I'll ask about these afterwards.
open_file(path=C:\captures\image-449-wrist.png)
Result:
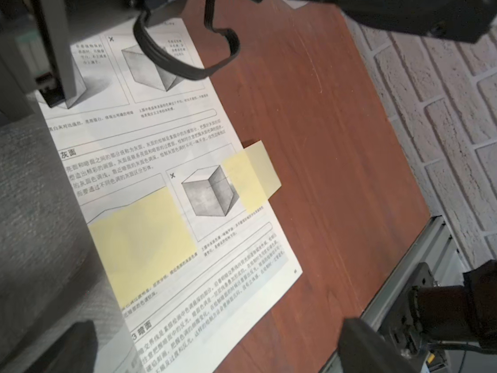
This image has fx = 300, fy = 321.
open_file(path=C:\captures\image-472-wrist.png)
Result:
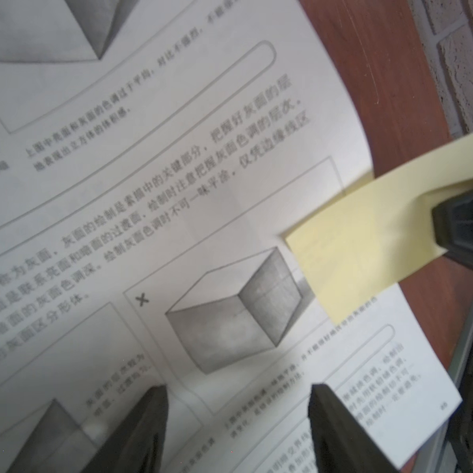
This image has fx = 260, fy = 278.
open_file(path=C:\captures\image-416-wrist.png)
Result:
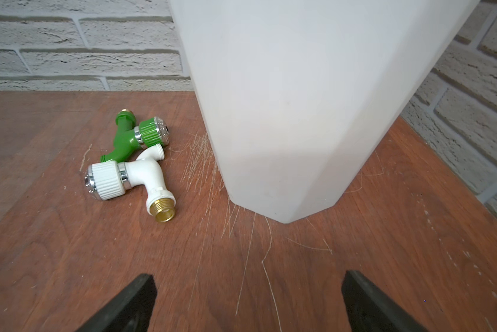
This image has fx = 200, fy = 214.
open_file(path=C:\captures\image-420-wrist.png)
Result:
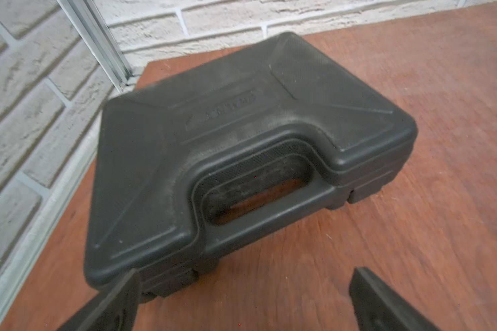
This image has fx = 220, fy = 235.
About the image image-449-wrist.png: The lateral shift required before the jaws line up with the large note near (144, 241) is 0.052m left.
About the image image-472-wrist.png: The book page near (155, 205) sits 0.070m from the gripper's fingertips.
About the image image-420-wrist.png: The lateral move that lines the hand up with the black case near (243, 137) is 0.003m left.
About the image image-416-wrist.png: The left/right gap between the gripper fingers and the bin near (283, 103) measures 0.017m right.
